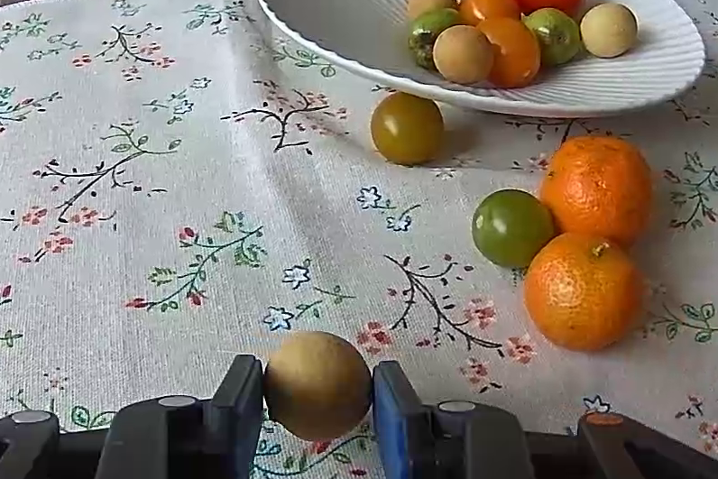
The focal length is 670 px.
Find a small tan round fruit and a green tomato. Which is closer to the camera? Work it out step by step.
Small tan round fruit: at (318, 385), depth: about 14.5 cm
Green tomato: at (512, 227), depth: about 20.6 cm
Depths: 14.5 < 20.6
Answer: small tan round fruit
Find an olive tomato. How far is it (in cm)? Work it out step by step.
Position in the image: (406, 128)
Edges: (369, 120), (444, 139)
Size in pixels = sqrt((444 - 369)^2 + (139 - 120)^2) = 77 px
Physical size: about 2.9 cm
Distance = focal length * physical size / size in pixels = 670 * 2.9 / 77 = 25.2 cm
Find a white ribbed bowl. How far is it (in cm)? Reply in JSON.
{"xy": [336, 0], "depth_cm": 31.2}
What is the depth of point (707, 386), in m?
0.180
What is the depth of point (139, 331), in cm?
19.4
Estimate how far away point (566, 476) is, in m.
0.094
